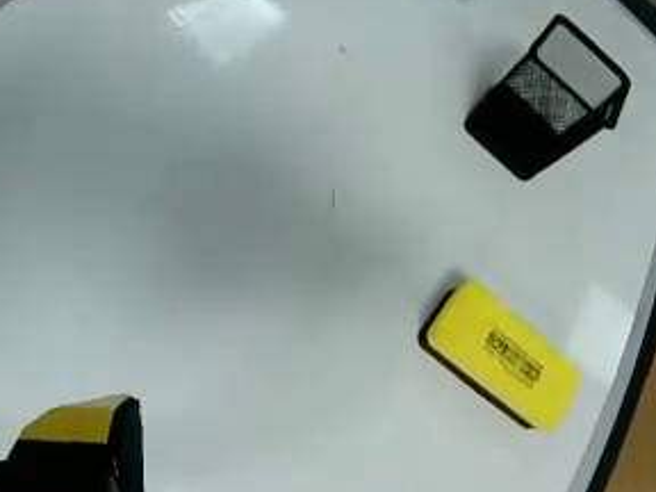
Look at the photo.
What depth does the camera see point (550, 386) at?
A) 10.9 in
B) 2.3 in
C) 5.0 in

A

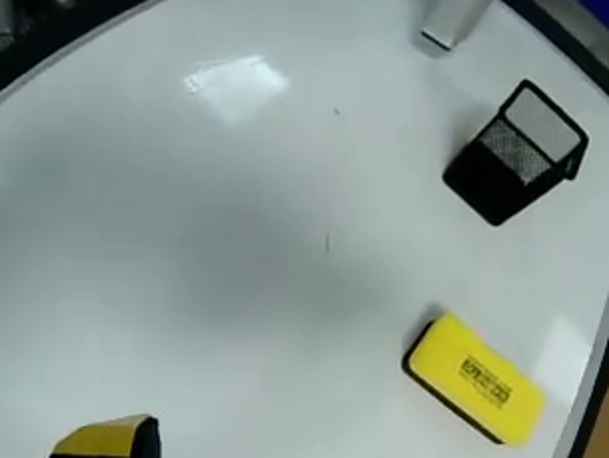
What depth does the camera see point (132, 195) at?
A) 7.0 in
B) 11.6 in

B

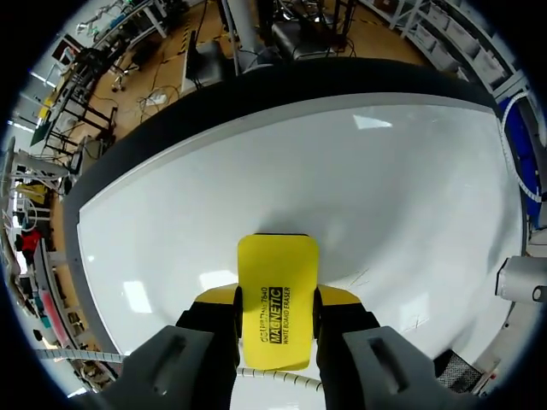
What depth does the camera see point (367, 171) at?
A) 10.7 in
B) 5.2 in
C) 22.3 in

B

